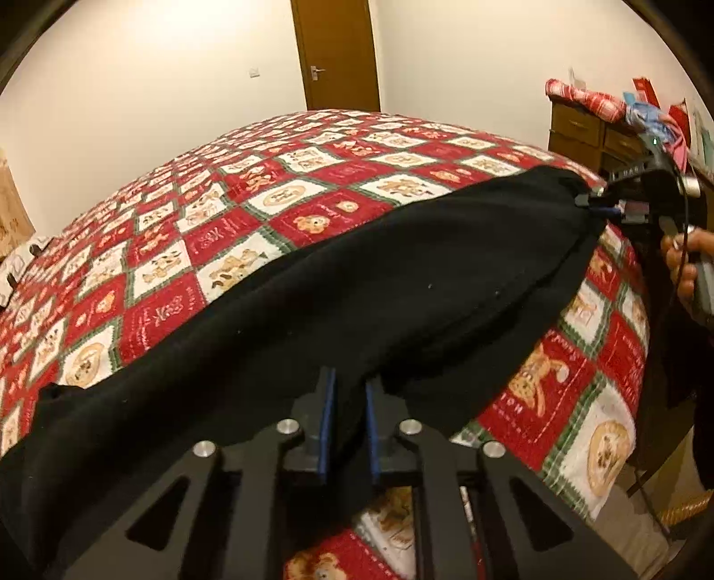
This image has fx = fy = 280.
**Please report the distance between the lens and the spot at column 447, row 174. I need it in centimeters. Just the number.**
30.9

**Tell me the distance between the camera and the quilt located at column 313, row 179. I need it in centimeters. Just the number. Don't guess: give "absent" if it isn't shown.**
32.9

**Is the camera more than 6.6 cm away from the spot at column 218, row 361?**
yes

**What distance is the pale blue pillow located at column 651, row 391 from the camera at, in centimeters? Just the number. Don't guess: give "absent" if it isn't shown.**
absent

